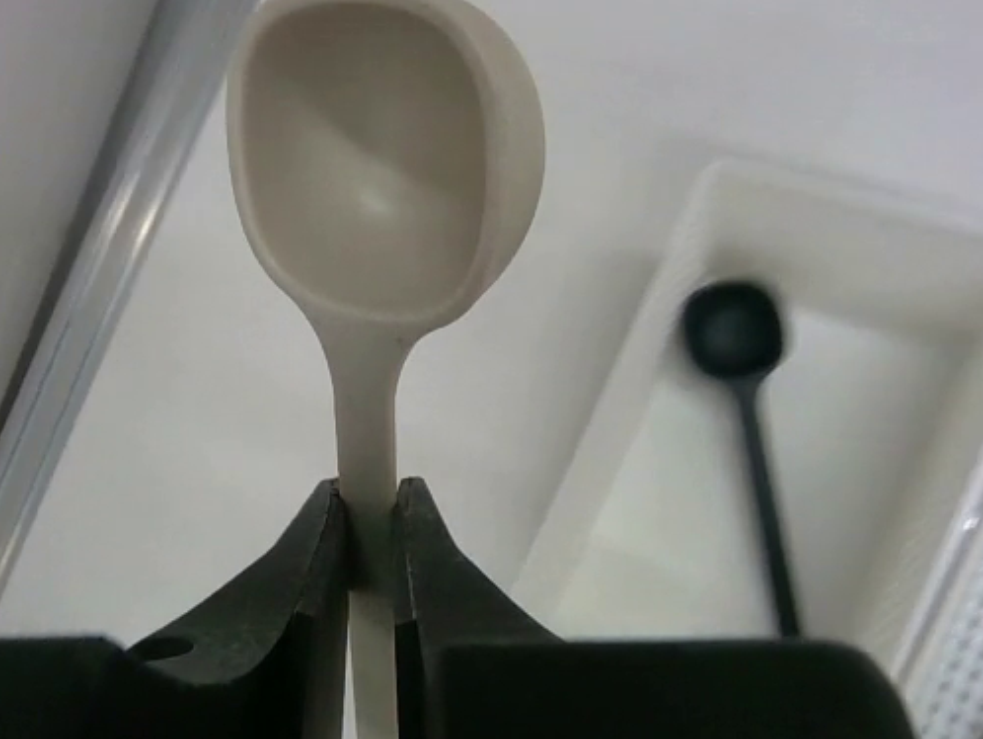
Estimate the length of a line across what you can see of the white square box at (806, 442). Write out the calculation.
True size ~ 16.2 cm
Edge pixels: (619, 357), (982, 522)
Size in pixels = sqrt((982 - 619)**2 + (522 - 357)**2) = 399 px
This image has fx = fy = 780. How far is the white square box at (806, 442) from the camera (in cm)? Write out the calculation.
Depth = focal length * true size / size in pixels = 780 * 16.2 / 399 = 31.7 cm
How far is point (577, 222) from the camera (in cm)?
41.2
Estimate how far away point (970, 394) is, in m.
0.297
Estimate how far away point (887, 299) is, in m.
0.324
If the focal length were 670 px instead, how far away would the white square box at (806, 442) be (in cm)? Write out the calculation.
Depth = focal length * true size / size in pixels = 670 * 16.2 / 399 = 27.2 cm
